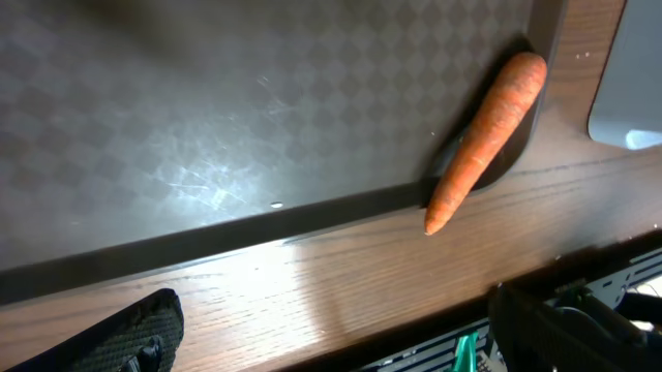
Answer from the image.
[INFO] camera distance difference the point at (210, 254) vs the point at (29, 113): 4.9 centimeters.
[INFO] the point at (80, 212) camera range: 17.3 centimeters.
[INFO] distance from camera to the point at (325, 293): 26.6 centimeters.
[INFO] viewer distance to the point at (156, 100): 16.3 centimeters.
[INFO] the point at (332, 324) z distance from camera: 28.5 centimeters.
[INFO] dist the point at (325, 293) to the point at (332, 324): 3.8 centimeters.
